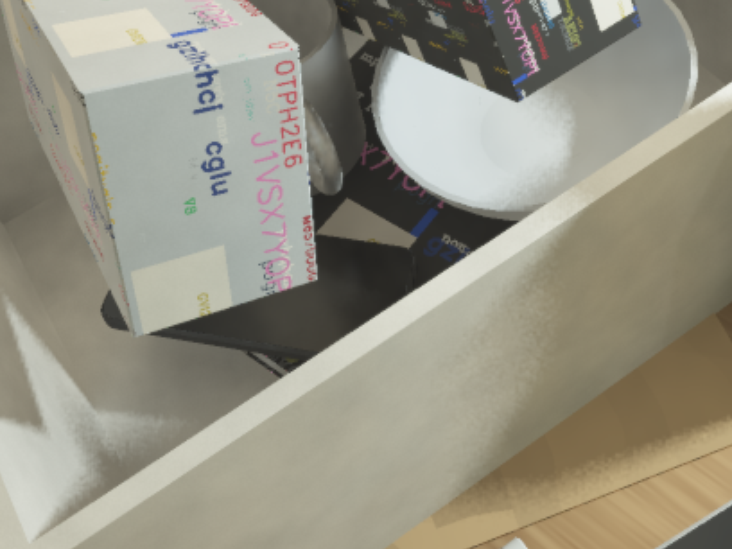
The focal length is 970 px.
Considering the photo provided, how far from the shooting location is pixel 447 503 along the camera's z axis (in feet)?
1.47

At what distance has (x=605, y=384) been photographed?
17.89 inches

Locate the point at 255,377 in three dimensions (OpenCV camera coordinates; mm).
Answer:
(-56, 52, 500)

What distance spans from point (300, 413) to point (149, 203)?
8.0 centimetres

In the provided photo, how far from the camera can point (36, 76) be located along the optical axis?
358 mm

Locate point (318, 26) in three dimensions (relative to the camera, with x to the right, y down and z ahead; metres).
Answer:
(-0.025, -0.130, 0.507)

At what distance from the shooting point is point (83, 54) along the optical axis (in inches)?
11.22

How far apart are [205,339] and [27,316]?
0.317 feet

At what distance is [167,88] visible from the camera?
275 mm

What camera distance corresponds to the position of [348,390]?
1.041 feet

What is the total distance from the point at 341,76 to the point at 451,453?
0.19 metres

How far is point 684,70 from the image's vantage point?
0.44 meters

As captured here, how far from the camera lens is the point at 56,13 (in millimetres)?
313

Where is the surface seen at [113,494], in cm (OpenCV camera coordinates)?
(-7.5, 6.5, 29.9)

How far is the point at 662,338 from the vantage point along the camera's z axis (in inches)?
17.84
